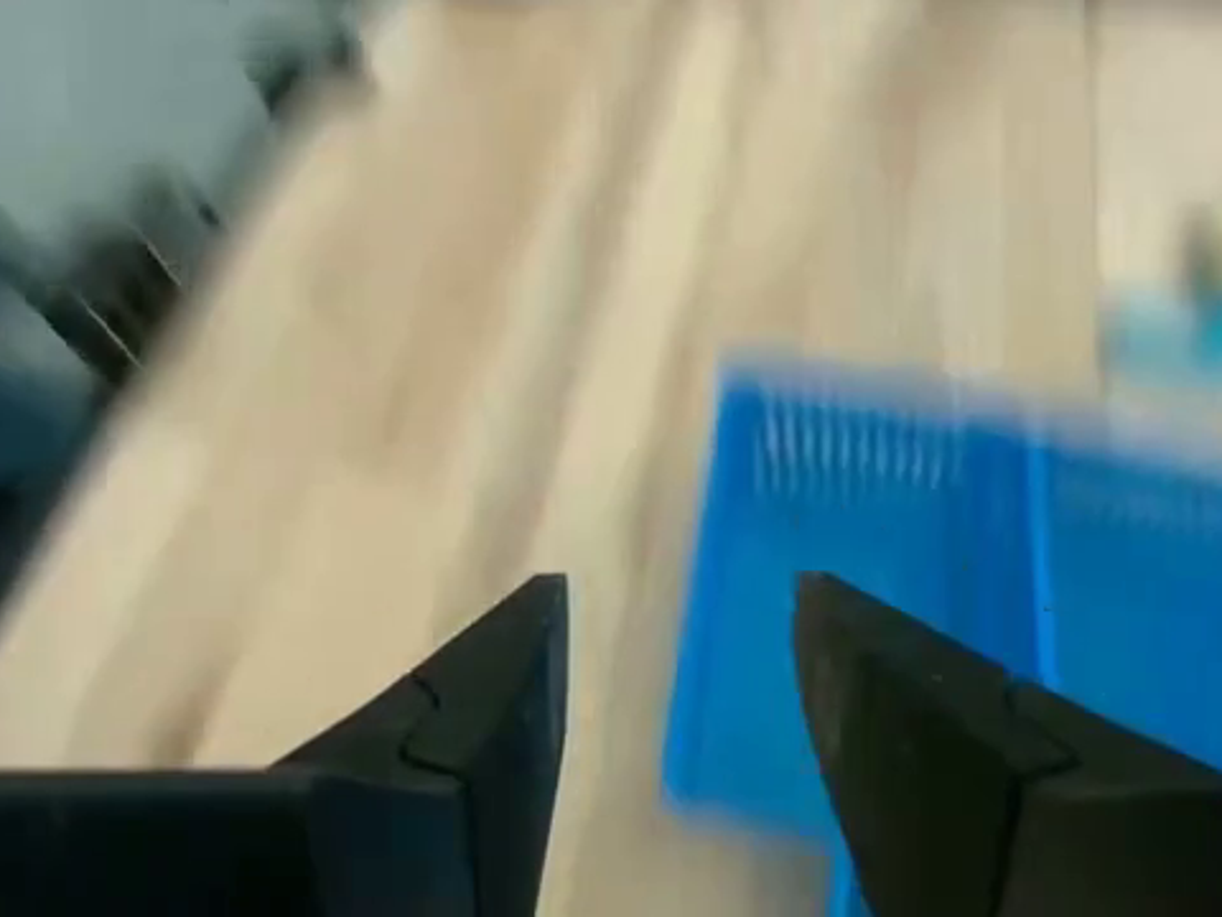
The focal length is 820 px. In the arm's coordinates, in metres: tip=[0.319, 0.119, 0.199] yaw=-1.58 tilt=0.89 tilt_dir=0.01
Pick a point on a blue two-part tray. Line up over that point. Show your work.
Blue two-part tray: pixel (1159, 582)
Going straight down, the gripper lands at: (638, 811)
Error right in the image ≈ 0.204 m
Error up in the image ≈ 0.083 m
Image right, in the arm's axes = (cos(yaw), sin(yaw)) = (cos(-1.58), sin(-1.58)) = (-0.009, -1.000)
Image up, in the arm's axes = (-sin(yaw), cos(yaw)) = (1.000, -0.009)
Move = error right × image right + error up × image up = 0.204 × (-0.009, -1.000) + 0.083 × (1.000, -0.009) = (0.081, -0.205) m
Target = tip + move = (0.319, 0.119) + (0.081, -0.205) = (0.400, -0.086) m
Length of the move = √(0.081² + (-0.205)²) = 0.220 m
Lined up before the move (within 0.02 m)? 0.220 ≥ 0.02, so no
